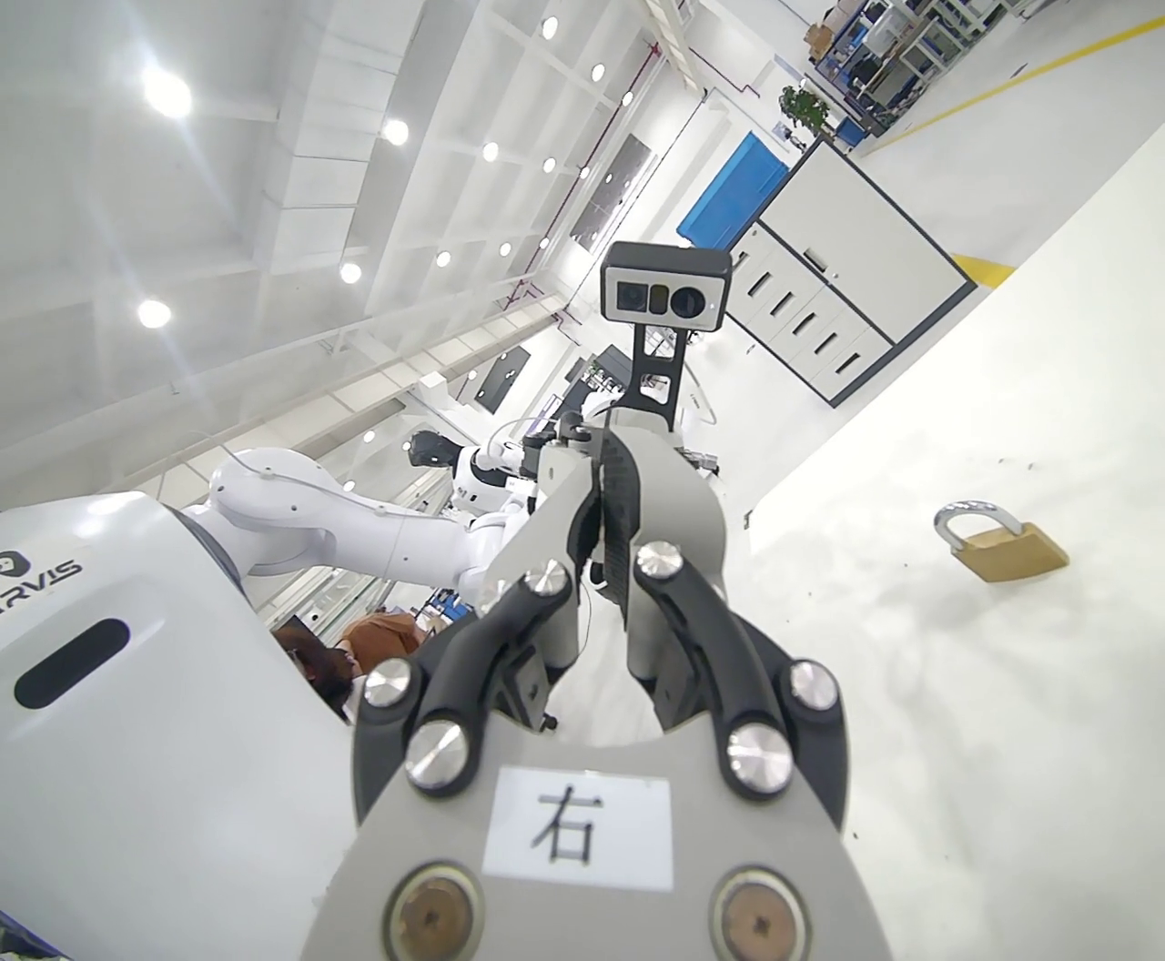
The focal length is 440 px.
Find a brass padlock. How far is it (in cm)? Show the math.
Pixel: (1001, 549)
Edges: (936, 514), (1047, 573)
Size in pixels = √((1047 - 936)² + (573 - 514)²) = 126 px
Real size ≈ 6.4 cm
Distance from the camera = focal length × real size / size in pixels = 440 × 6.4 / 126 = 22.3 cm
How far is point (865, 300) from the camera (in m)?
1.791
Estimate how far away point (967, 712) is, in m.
0.214
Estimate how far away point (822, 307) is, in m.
1.844
